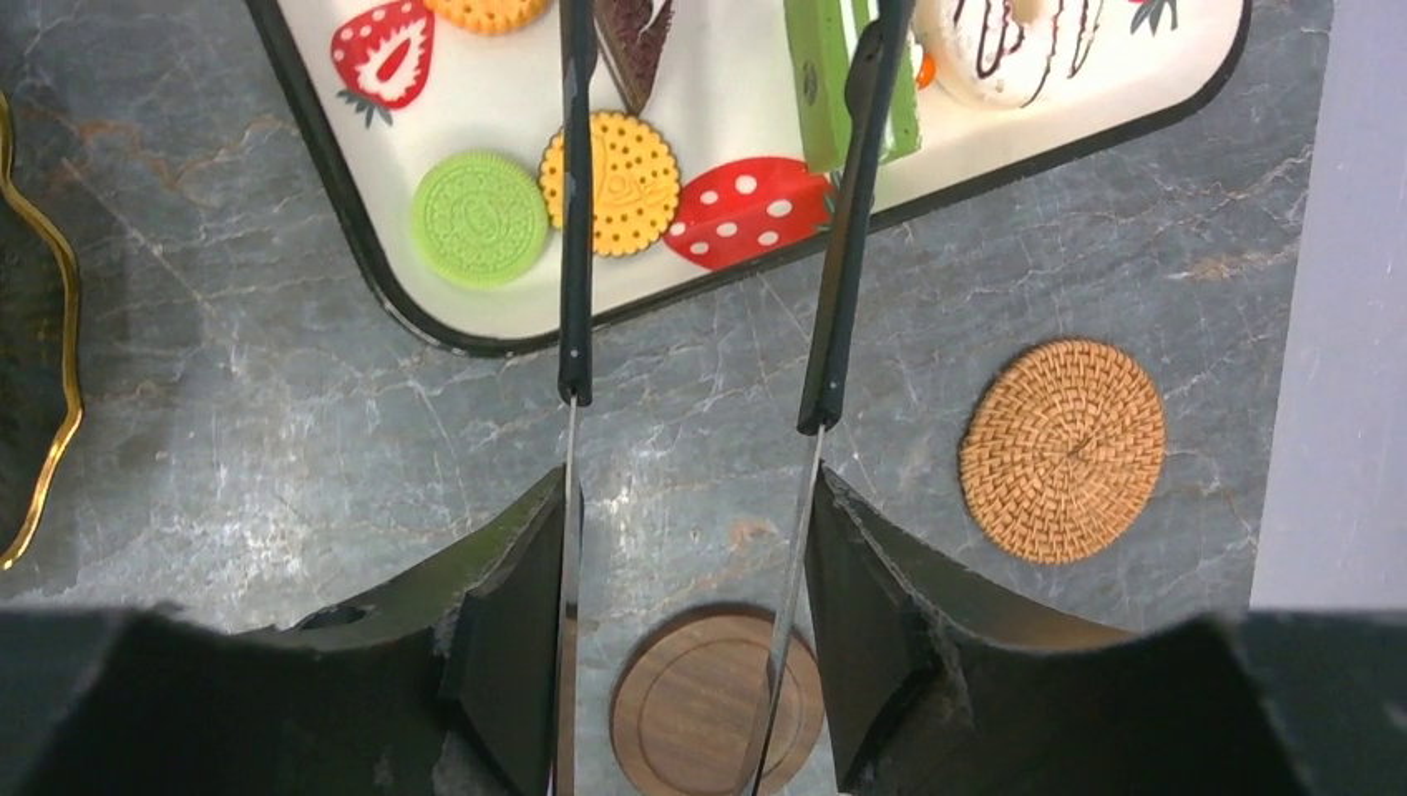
Estimate how far from the lens the white donut is. (in centimetres)
=> Roughly 24.9 centimeters from the viewpoint.
In this image, is the green macaron narrower than 10 centimeters? (yes/no)
=> yes
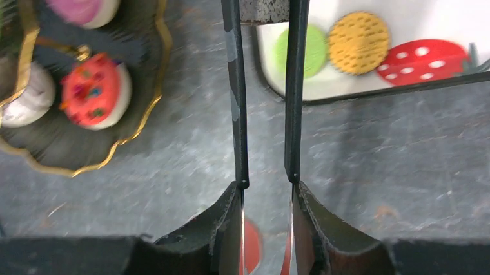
Estimate how far from the lens the donut seen at 97,82 is. (in centimetres)
=> Roughly 25.1 centimeters from the viewpoint.
In this image, is the donut seen at 97,82 narrower than 4 centimeters? (yes/no)
=> no
